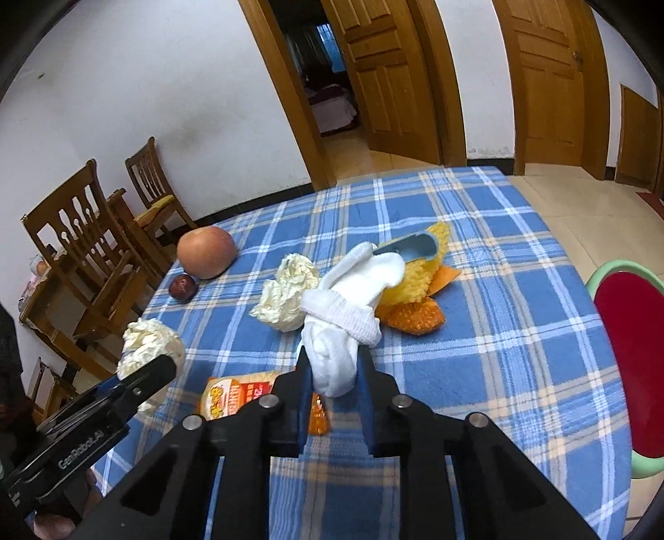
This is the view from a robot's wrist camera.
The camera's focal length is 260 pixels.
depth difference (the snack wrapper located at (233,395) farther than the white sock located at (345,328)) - 35 millimetres
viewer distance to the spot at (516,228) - 208 millimetres
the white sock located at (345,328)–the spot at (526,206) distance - 267 millimetres
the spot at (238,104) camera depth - 1132 millimetres
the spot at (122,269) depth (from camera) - 788 millimetres
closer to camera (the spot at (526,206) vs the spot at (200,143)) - the spot at (526,206)
